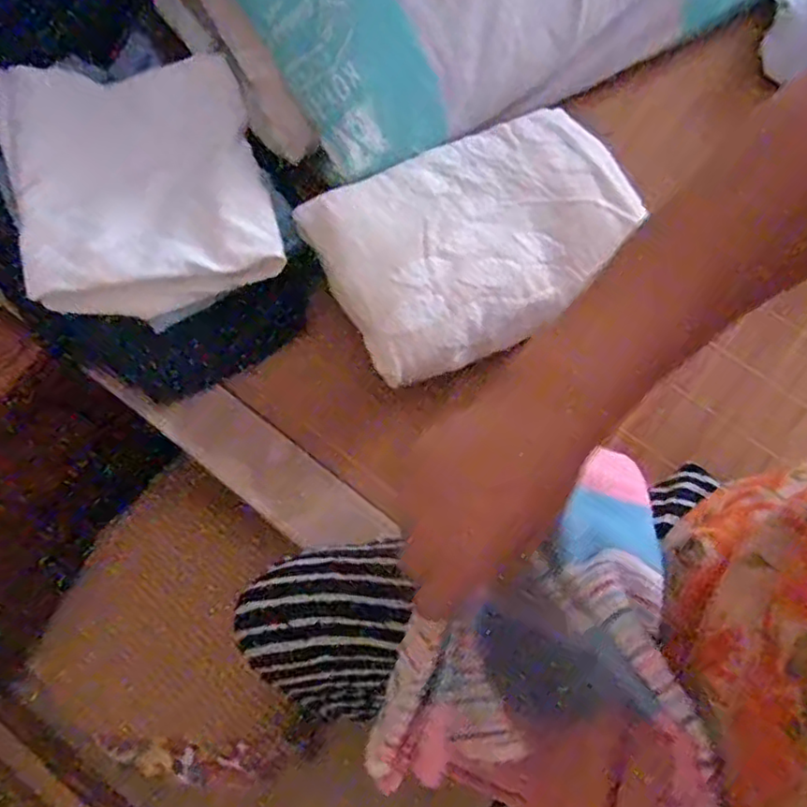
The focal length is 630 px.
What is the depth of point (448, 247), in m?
0.53
